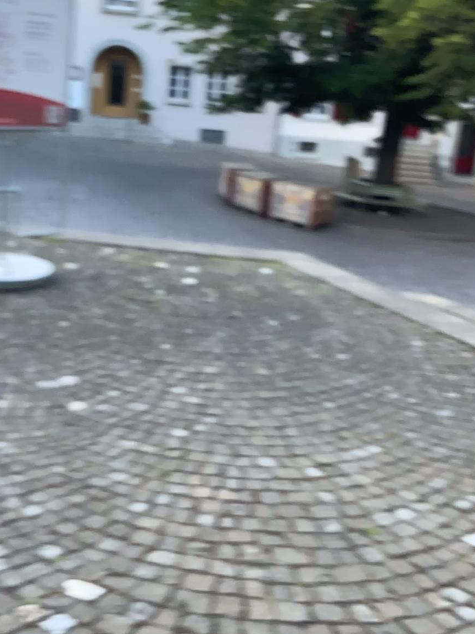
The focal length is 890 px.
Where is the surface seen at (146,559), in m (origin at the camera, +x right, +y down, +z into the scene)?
(-0.26, 0.71, 2.59)

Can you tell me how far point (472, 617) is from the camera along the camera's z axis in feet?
8.12

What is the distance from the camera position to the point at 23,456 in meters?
3.25

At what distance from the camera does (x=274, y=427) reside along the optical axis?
12.3ft

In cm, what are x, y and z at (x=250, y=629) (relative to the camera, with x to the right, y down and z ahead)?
(3, 80, 229)

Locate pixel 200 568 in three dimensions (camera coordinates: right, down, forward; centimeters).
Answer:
(-11, 73, 258)

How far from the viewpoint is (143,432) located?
3.58 meters

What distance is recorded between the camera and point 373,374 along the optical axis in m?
4.55

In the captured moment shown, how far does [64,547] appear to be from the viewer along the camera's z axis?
2617mm

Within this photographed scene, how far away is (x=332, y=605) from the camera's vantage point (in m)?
2.46

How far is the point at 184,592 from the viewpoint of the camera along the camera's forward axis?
244 centimetres

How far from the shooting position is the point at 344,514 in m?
3.03
